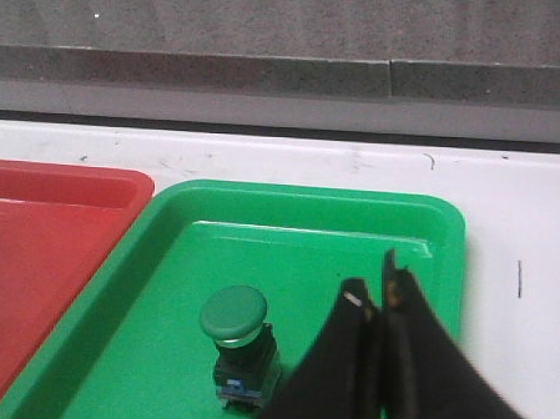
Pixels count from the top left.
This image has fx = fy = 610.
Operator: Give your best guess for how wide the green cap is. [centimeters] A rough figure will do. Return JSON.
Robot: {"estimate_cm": 4}
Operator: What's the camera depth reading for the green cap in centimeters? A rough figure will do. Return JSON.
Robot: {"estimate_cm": 34}
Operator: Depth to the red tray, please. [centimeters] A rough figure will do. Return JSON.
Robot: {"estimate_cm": 54}
